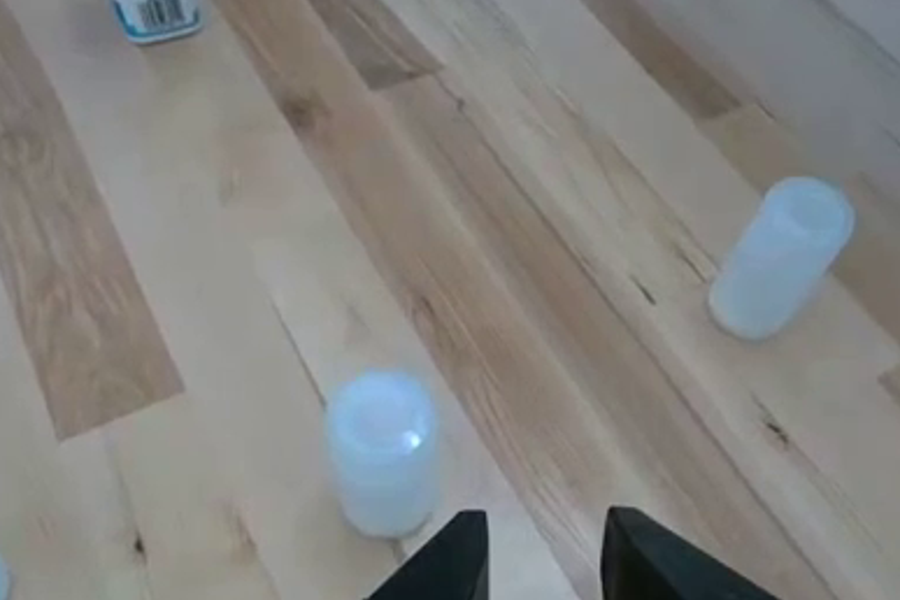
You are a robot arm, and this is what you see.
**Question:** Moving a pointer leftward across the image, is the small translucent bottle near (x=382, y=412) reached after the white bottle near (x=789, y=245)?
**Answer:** Yes.

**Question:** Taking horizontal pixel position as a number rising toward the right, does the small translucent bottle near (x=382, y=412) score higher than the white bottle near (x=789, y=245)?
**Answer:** No.

